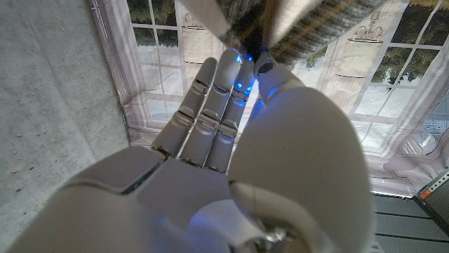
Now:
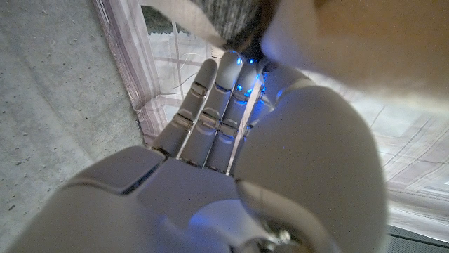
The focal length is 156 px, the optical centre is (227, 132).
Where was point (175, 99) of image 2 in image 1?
[157, 94]
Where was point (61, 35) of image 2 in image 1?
[71, 45]
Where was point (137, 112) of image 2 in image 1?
[124, 107]
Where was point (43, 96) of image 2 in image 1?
[57, 87]
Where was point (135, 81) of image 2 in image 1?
[124, 81]
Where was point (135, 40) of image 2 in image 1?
[127, 50]
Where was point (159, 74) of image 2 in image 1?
[145, 75]
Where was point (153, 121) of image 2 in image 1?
[138, 114]
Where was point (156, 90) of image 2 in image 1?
[142, 87]
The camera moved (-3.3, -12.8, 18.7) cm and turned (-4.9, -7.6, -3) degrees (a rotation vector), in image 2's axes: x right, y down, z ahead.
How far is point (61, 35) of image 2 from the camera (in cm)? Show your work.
Match in image 1: (71, 45)
Lens distortion: small, but non-square pixels can throw off triangulation
Depth ≈ 38.8 cm
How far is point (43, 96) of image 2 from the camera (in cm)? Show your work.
Match in image 1: (57, 87)
Lens distortion: small
Corrected for the turn = (57, 87) rotated by (4.9, 7.6, 3) degrees = (95, 71)
Shift in x = 95 − 43 = 52 px
Pixels from centre = 95 − 227 = -132 px
Depth = (focal length × move right − pixels from centre × move ahead) / shift = (156 × (-3.3) − (-132) × 18.7) / 52 = (-514.8 − (-2468.4)) / 52 = 1953.6 / 52 = 37.6 cm
